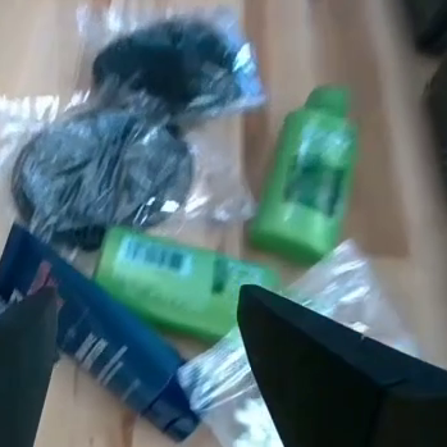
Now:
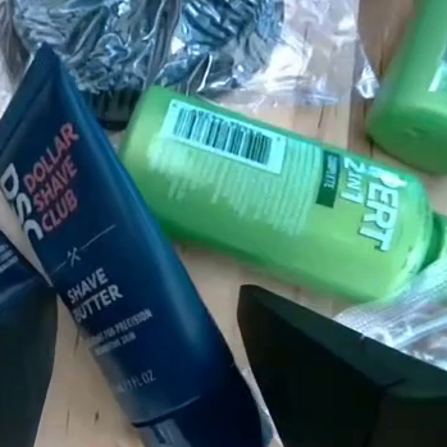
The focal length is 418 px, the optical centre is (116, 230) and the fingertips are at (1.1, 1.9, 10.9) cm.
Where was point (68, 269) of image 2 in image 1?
[69, 344]
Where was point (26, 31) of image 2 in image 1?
[31, 194]
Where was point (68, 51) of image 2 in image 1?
[59, 205]
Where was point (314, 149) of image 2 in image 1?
[209, 259]
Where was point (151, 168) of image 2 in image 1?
[114, 278]
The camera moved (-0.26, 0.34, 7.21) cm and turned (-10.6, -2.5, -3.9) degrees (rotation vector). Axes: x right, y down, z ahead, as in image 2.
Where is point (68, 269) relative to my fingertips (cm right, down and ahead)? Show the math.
In image 1: (69, 344)
Lens distortion: small, but there's too little parallax to triangulate reliably
Depth by eye ≈ 9.6 cm
Right of the camera = (x − centre x) × depth ÷ focal length = (68 − 116) × 9.6 ÷ 418 = -1.1 cm
Down from the camera = (y − centre y) × depth ÷ focal length = (269 − 230) × 9.6 ÷ 418 = 0.9 cm
Offset = (right, down, depth) − fingertips = (-1.1, 0.9, 9.6) − (1.1, 1.9, 10.9) = (-2.2, -1.0, -1.3) cm
Would closing now pinch that exact spot? maybe
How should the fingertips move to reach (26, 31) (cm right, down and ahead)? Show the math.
In image 1: (31, 194)
Lens distortion: small
Without the rotation = (31, 194) rotated by (10.6, 2.5, 3.9) degrees = (53, 109)
Disparity in y = 109 − 31 = 78 px
Pixels from centre = 109 − 230 = -121 px
Depth = (focal length × move down − pixels from centre × move ahead) ÷ disparity = (418 × 0.34 − (-121) × 7.21) ÷ 78 = (142.12 − (-872.41)) ÷ 78 = 1014.53 ÷ 78 = 13.0 cm
Right of the camera = (x − centre x) × depth ÷ focal length = (26 − 116) × 13.0 ÷ 418 = -2.8 cm
Down from the camera = (y − centre y) × depth ÷ focal length = (31 − 230) × 13.0 ÷ 418 = -6.2 cm
Offset = (right, down, depth) − fingertips = (-2.8, -6.2, 13.0) − (1.1, 1.9, 10.9) = (-3.9, -8.1, 2.1) cm
Would closing now pinch that exact spot? no
